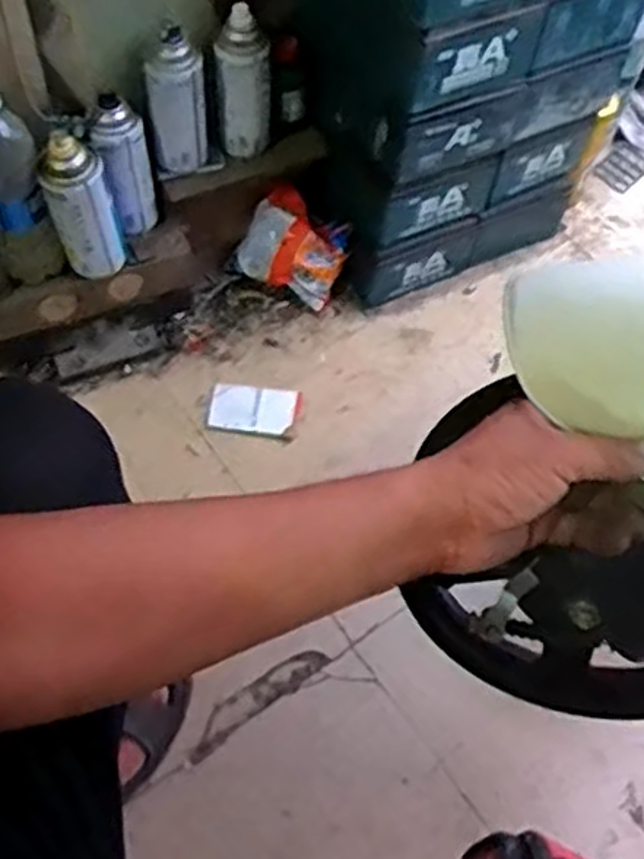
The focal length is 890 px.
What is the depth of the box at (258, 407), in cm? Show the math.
Edges: (208, 404), (297, 415)
True size ≈ 10.5 cm
Size in pixels = sqrt((297 - 208)^2 + (415 - 404)^2) = 90 px
Depth = focal length * true size / size in pixels = 890 * 10.5 / 90 = 103.8 cm
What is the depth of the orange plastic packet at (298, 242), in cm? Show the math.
Edges: (250, 221), (342, 269)
True size ≈ 12.8 cm
Size in pixels = sqrt((342 - 250)^2 + (269 - 221)^2) = 104 px
Depth = focal length * true size / size in pixels = 890 * 12.8 / 104 = 109.5 cm
